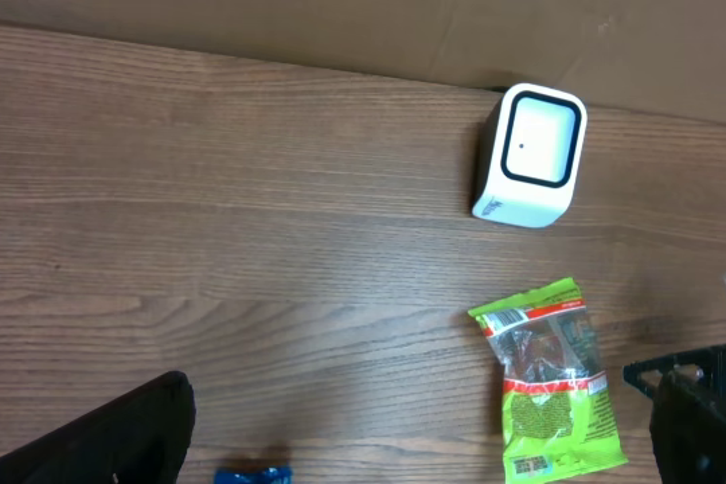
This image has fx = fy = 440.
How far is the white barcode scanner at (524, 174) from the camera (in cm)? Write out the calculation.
Real span ≈ 13.9 cm
Opposite edges: (515, 225), (541, 86)
Span in pixels = √((541 − 515)² + (225 − 86)²) = 141 px
Distance from the camera = focal length × real span ÷ span in pixels = 440 × 13.9 ÷ 141 = 43.4 cm
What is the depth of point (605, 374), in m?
0.455
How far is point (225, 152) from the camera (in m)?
0.427
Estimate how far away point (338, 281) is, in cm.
42.0
